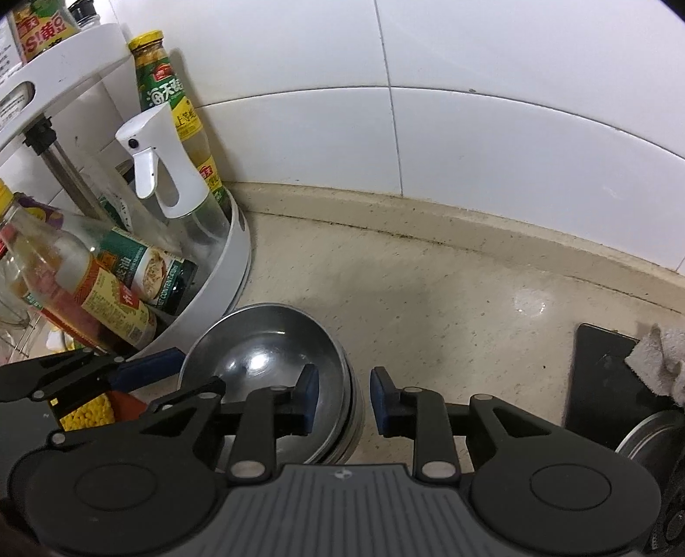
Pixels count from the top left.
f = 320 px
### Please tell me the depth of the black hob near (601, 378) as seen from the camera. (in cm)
20.5 cm.

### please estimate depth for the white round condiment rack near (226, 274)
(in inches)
12.4 in.

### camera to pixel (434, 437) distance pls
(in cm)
6.6 cm.

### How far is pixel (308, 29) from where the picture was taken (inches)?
8.6 in.

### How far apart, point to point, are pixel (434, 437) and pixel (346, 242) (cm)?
30.8 cm.

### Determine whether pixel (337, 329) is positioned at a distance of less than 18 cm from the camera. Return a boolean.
False

